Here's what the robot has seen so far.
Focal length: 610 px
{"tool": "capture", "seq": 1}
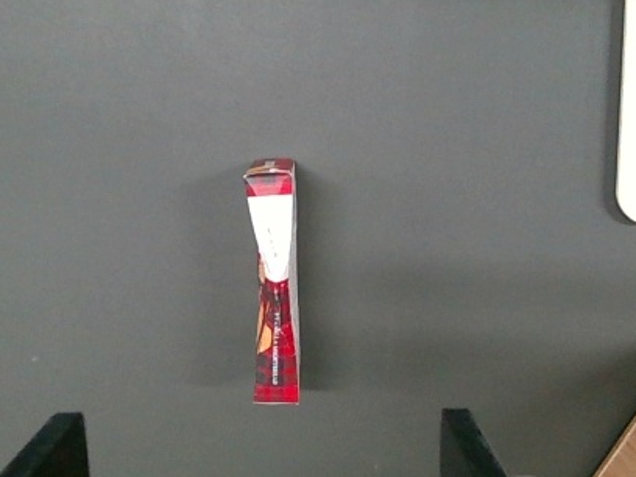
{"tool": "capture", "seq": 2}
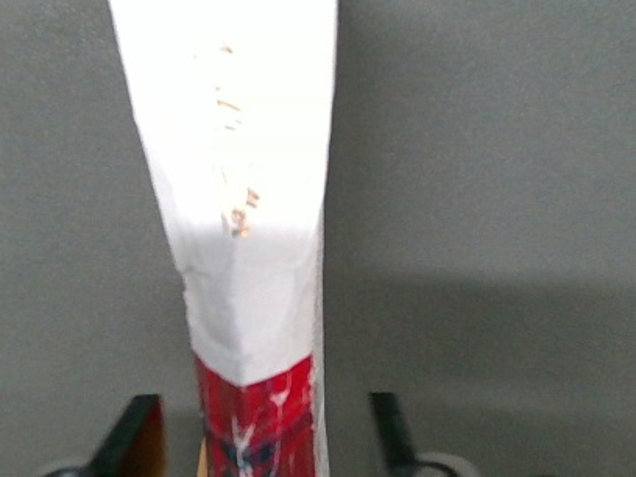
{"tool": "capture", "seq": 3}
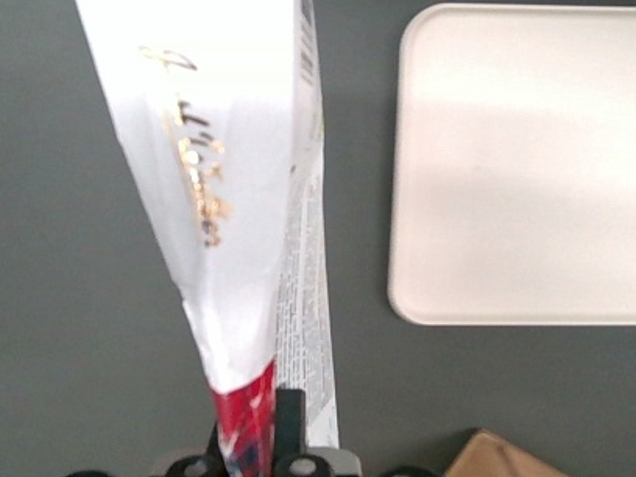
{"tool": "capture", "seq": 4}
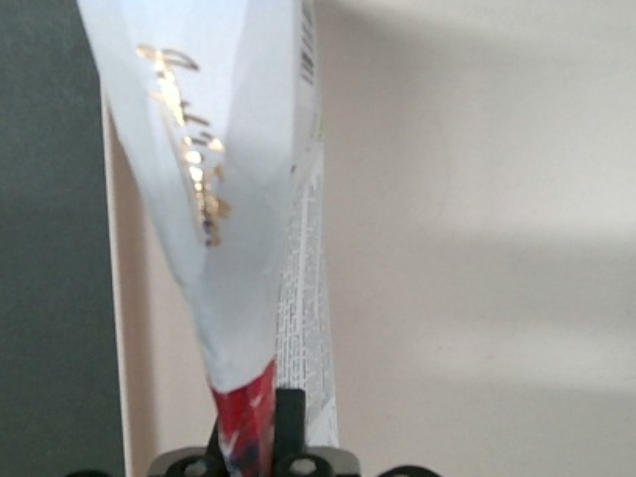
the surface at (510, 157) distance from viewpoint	8.6 in
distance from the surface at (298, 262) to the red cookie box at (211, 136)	2.6 in
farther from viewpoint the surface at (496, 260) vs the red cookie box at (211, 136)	the surface at (496, 260)
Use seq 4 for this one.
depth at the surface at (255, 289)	3.8 in
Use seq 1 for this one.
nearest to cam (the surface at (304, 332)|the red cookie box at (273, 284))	the red cookie box at (273, 284)
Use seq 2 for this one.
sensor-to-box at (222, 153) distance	3.2 in
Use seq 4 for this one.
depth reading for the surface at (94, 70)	8.9 in
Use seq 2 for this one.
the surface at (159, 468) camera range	6.2 in
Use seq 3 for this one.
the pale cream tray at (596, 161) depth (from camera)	20.0 in
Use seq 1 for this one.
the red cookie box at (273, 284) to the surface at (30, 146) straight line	11.8 in
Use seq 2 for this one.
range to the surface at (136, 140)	7.6 in
